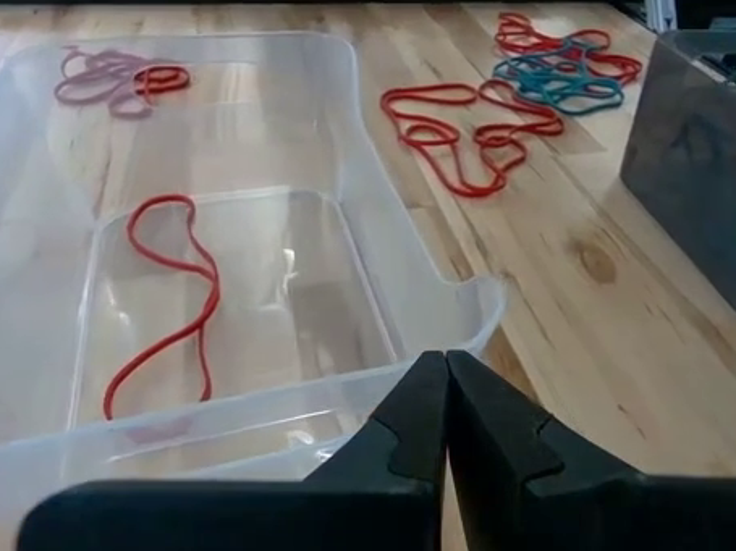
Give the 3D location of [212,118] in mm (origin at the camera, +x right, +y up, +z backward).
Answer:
(-101, 102, -350)

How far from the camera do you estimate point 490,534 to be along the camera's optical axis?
7.0cm

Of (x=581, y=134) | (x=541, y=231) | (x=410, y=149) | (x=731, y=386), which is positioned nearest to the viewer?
(x=731, y=386)

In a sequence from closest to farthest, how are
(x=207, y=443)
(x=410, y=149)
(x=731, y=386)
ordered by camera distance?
1. (x=207, y=443)
2. (x=731, y=386)
3. (x=410, y=149)

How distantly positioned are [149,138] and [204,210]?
3.47 inches

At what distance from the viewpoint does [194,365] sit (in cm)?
20.6

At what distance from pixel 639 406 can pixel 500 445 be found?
0.531 ft

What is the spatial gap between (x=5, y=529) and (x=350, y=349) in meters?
0.123

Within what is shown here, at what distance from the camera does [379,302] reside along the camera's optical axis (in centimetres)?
23.3

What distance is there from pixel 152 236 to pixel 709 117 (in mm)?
269

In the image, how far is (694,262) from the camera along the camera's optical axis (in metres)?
0.257

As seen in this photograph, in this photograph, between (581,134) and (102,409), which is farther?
(581,134)

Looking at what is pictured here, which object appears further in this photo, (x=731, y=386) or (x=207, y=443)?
(x=731, y=386)

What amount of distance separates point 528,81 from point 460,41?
0.095 meters

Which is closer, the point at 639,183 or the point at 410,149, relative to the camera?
the point at 639,183

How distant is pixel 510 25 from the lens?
505 mm

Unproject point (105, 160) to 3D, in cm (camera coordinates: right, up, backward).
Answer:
(-14.9, 6.6, -30.9)

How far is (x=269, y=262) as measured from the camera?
250 mm

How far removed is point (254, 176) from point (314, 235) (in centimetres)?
6.3

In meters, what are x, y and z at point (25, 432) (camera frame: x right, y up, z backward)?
(-0.117, -0.054, -0.184)

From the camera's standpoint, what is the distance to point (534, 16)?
531mm

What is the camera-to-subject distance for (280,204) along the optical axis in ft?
0.929

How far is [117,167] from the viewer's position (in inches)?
11.97
